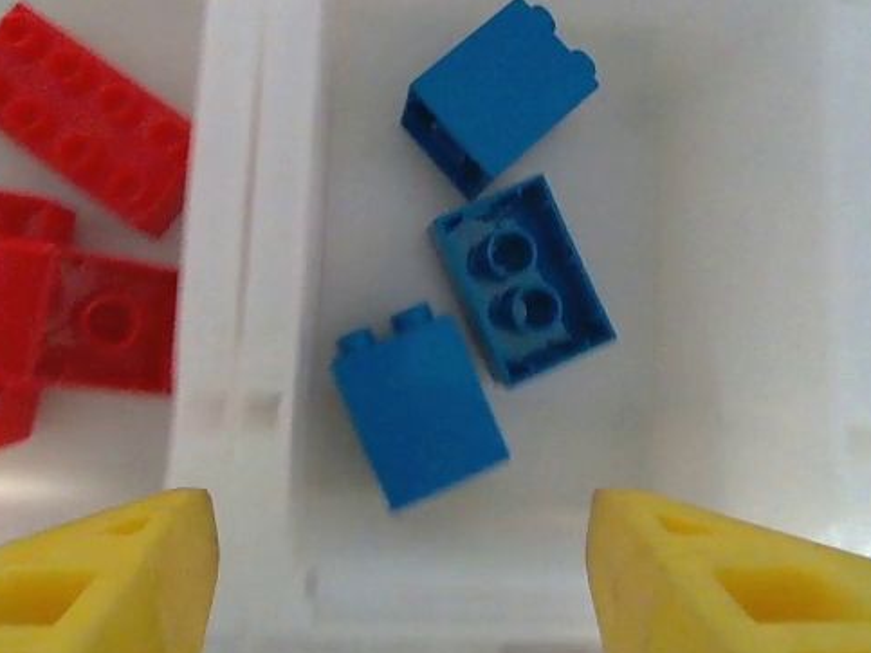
Input: Shove the blue brick at (509, 82) away from the red lego at (56, 312): does it go right or left in this picture?
Output: Right
Input: The arm must reach the blue brick at (509, 82), starting from the glossy red plastic brick at (33, 82); which direction across the image is that, left or right?
Output: Right
Input: Which side should I shove the red lego at (56, 312) from, left or right, so it slides out of the frame across the more distant side edge?
Output: Left
Input: Which vertical line of a 3x3 composition grid lies closer to the glossy red plastic brick at (33, 82): left or right?
Output: Left
